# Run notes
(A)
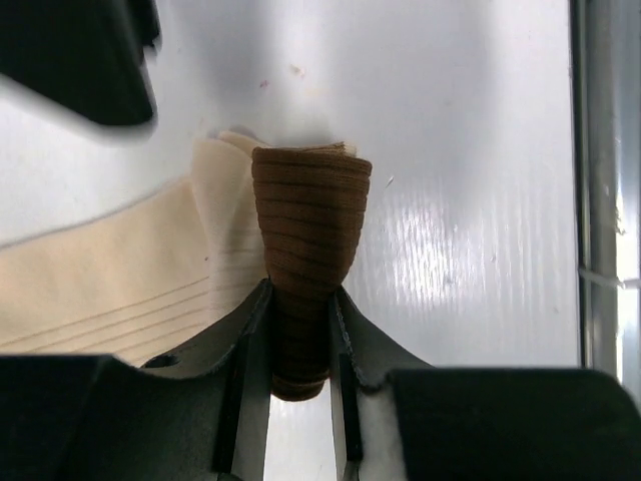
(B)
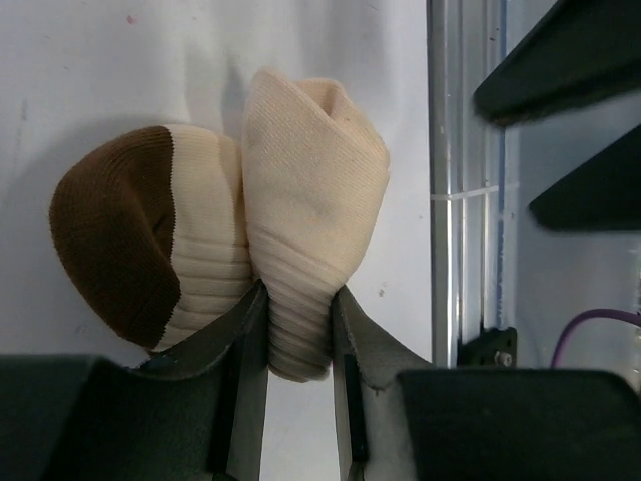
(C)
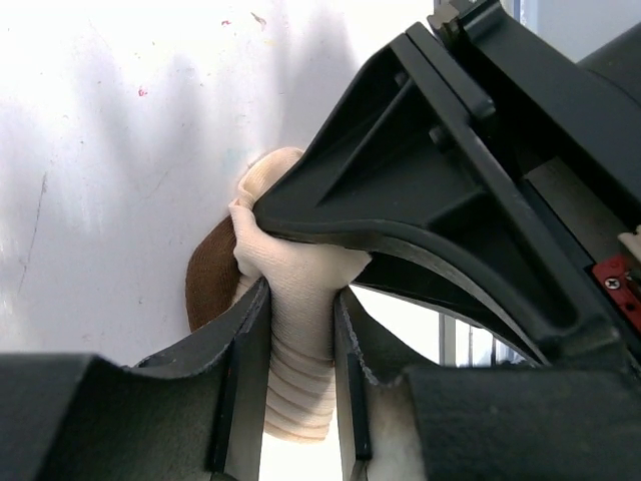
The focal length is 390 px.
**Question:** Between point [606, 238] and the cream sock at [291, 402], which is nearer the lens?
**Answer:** point [606, 238]

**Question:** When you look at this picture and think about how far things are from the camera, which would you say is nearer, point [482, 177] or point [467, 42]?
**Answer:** point [482, 177]

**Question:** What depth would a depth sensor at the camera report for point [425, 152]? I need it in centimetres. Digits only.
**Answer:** 10.9

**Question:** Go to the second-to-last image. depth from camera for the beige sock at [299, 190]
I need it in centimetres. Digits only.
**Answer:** 12.6

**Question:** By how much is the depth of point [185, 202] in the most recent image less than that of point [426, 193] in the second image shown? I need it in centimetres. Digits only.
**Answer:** 8.5

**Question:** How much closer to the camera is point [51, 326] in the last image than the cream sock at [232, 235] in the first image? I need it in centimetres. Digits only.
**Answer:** 2.9

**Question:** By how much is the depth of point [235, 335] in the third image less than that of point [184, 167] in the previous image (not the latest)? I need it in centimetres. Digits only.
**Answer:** 3.9

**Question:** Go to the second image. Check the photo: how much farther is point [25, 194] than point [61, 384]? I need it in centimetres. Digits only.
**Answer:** 7.7

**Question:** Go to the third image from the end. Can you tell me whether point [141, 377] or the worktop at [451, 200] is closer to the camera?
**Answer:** point [141, 377]

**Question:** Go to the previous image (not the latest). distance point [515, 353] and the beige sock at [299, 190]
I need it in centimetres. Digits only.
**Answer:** 26.4

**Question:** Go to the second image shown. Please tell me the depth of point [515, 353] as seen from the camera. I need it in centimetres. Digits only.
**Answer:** 30.7

